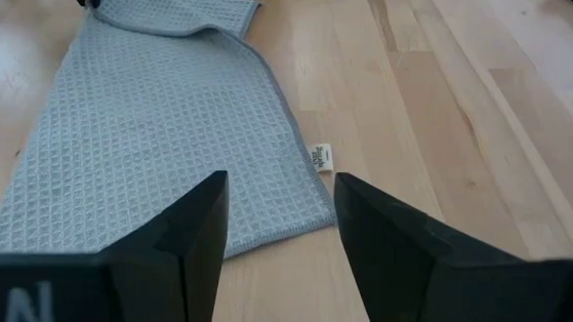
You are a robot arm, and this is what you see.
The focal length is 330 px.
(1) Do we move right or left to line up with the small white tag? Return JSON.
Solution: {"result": "right"}
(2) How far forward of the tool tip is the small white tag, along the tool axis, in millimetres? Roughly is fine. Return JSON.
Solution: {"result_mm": 146}
